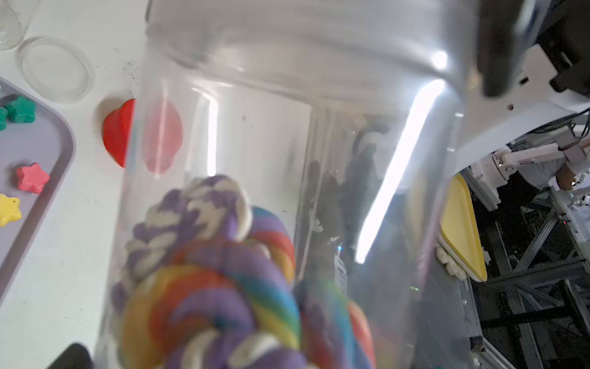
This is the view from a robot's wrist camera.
Who is nearer to the camera, the point at <122, 338> or the point at <2, 268>? -> The point at <122, 338>
What is the depth value of the point at <31, 276>? [millimeters] Roughly is fine. -> 258 mm
Range to the point at <80, 215>? [millimeters] Roughly is fine. -> 302 mm
i need the depth for the point at <68, 180>
[millimeters] Roughly is fine. -> 302 mm
Give an estimate of the distance between the point at <84, 55> and the point at <31, 276>. [millimeters] Roughly is fine. -> 220 mm
how far away is the point at <84, 55> from the camera in this shot
[millimeters] Roughly is fine. -> 358 mm
